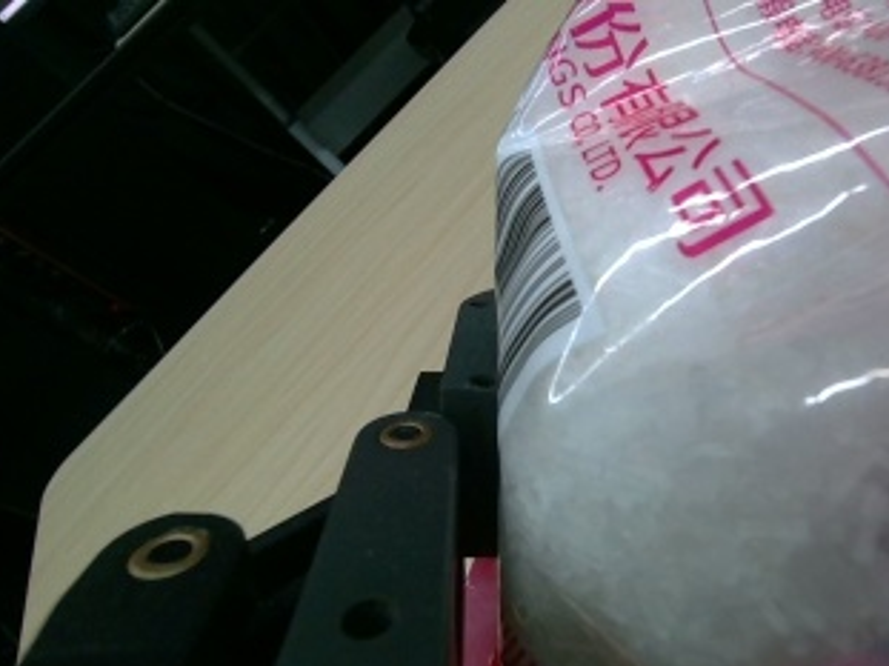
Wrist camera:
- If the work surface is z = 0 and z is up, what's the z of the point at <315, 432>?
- 0.0cm
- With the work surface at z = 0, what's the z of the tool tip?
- 7.9cm
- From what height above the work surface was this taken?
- 16.2cm
